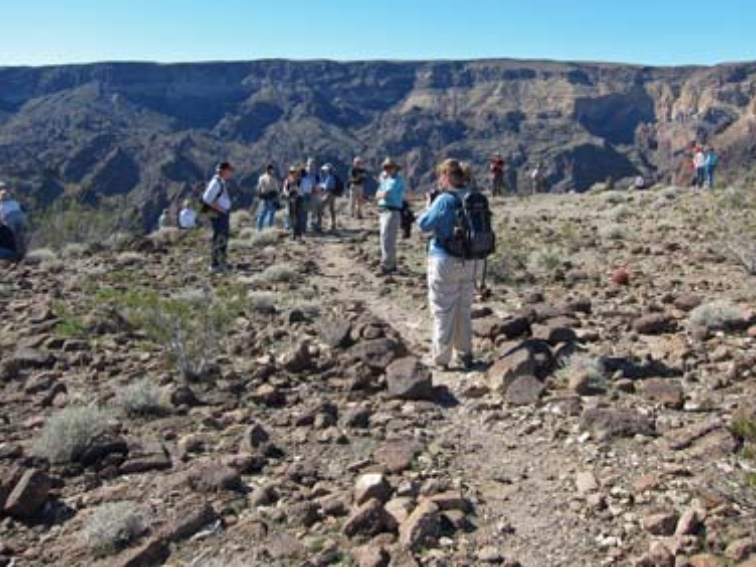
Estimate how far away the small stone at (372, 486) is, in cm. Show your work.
Endpoints: (353, 488), (392, 488)
Physical size ≈ 23.1 cm
Size in pixels = 392 - 353 = 39 px
Focal length ≈ 730 px
Depth = focal length * physical size / size in pixels = 730 * 23.1 / 39 = 432.4 cm
